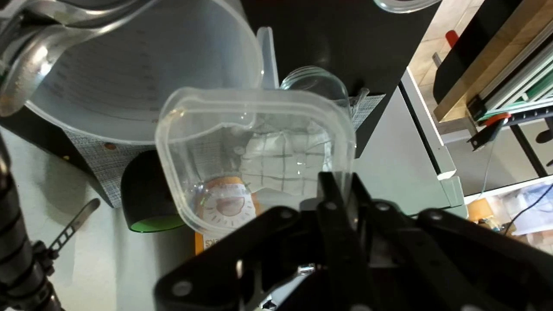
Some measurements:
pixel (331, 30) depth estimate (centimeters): 32.2
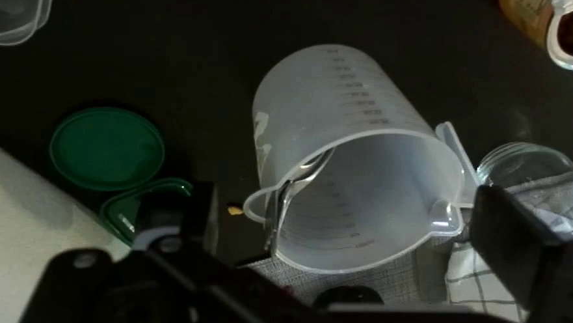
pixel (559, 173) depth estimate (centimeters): 46.1
